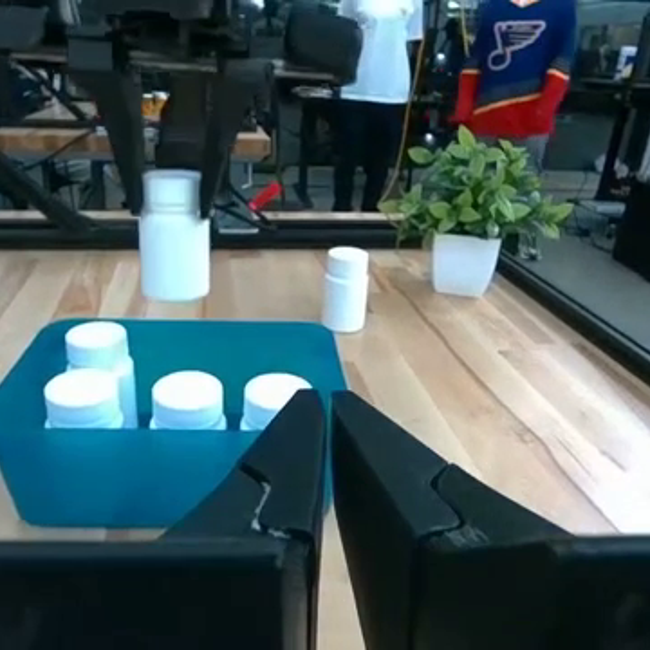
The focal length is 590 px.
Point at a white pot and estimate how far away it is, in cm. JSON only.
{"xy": [463, 253], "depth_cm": 60.1}
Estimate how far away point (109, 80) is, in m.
0.29
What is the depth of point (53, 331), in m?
0.37
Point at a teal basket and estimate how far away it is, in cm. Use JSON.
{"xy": [91, 477], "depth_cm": 28.4}
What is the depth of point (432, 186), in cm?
59.6
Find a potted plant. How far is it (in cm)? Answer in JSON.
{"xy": [475, 201], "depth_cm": 57.7}
